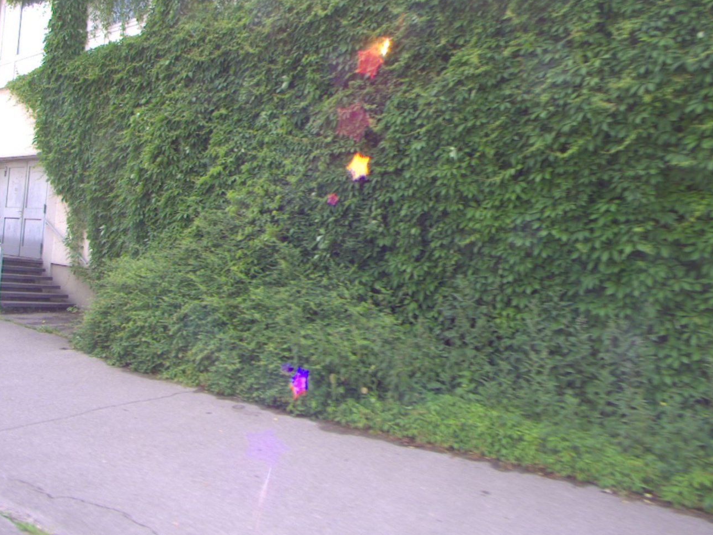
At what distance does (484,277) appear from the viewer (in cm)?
569

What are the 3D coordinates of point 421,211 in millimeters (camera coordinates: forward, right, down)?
(6122, 701, -590)

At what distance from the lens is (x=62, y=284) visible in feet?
35.5

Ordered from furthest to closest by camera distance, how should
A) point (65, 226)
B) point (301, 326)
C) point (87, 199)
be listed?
point (65, 226), point (87, 199), point (301, 326)

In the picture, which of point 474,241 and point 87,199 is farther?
point 87,199

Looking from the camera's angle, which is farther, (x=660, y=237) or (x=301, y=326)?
(x=301, y=326)

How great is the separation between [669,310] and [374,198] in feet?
10.3

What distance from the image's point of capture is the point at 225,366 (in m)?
5.68

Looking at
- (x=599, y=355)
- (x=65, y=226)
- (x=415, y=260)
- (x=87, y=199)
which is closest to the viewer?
(x=599, y=355)

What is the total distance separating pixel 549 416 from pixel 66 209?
395 inches

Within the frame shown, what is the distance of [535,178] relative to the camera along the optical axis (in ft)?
18.5

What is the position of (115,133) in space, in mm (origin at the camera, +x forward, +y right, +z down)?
(9696, -4425, -2362)

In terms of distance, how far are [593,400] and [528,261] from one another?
4.55 feet

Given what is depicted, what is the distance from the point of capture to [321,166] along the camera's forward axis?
267 inches

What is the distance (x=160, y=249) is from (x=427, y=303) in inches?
164

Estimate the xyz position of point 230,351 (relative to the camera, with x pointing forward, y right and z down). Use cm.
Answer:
(584, -139, 89)

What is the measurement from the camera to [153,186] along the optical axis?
8.47 meters

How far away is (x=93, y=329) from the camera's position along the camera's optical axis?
6.74m

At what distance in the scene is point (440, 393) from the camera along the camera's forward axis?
5.54 m

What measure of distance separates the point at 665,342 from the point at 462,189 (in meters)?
2.33

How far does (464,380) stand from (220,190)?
4254 millimetres

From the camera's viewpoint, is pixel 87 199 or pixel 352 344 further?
pixel 87 199

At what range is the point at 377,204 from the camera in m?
6.45
